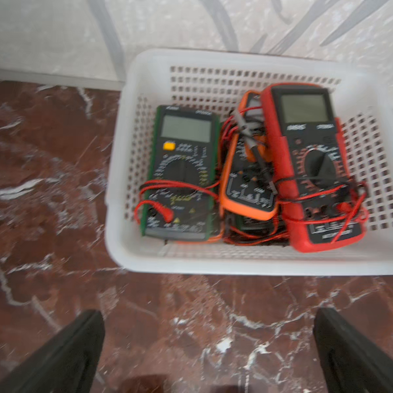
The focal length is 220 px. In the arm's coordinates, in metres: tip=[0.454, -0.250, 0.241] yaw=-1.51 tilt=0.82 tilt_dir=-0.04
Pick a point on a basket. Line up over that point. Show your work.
Basket: at (265, 265)
Going straight down, the gripper lands at: (190, 291)
Error right in the image: about 0.072 m
Error up in the image: about 0.028 m
Image right, in the arm's axes = (cos(yaw), sin(yaw)) = (cos(-1.51), sin(-1.51)) = (0.061, -0.998)
Image up, in the arm's axes = (-sin(yaw), cos(yaw)) = (0.998, 0.061)
Move = error right * image right + error up * image up = 0.072 * (0.061, -0.998) + 0.028 * (0.998, 0.061) = (0.032, -0.070) m
Goal = tip + move = (0.454, -0.250) + (0.032, -0.070) = (0.486, -0.320) m
Distance to move = sqrt(0.032^2 + (-0.070)^2) = 0.077 m
Already lined up (within 0.02 m)? 0.077 >= 0.02, so no
